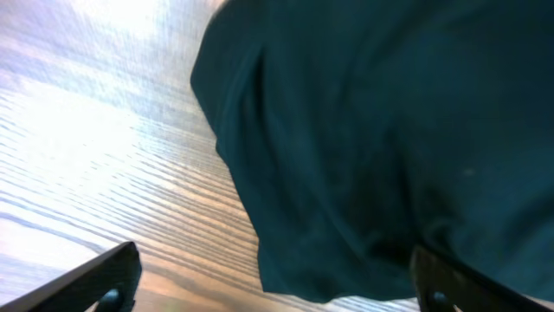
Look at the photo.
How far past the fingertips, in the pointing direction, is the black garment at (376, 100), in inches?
approx. 5.6 in
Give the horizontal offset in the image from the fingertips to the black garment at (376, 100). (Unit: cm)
7.6 cm right
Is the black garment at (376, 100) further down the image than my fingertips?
no
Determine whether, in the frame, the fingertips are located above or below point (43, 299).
above
